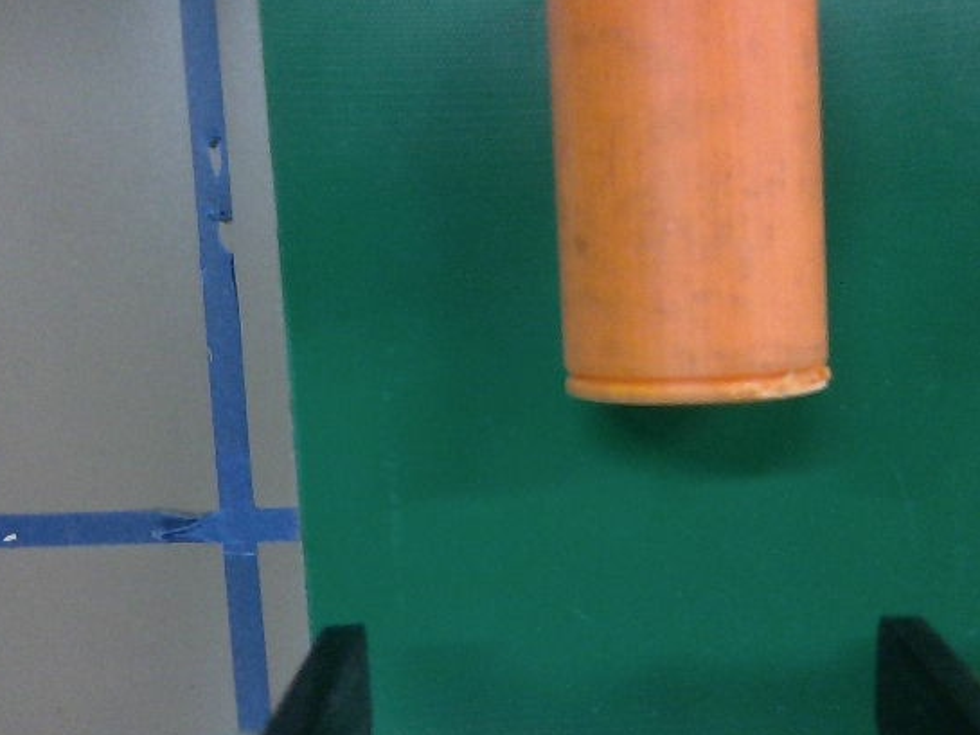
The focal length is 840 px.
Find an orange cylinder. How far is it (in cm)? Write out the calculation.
Location: (682, 8)
Endpoints: (555, 158), (820, 149)
Span in pixels = √((820 − 555)² + (158 − 149)²) = 265 px
True span ≈ 4.5 cm
Depth = focal length × true span / span in pixels = 840 × 4.5 / 265 = 14.3 cm
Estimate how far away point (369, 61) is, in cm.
16.3
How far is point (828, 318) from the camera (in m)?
0.165
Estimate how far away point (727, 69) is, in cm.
13.1
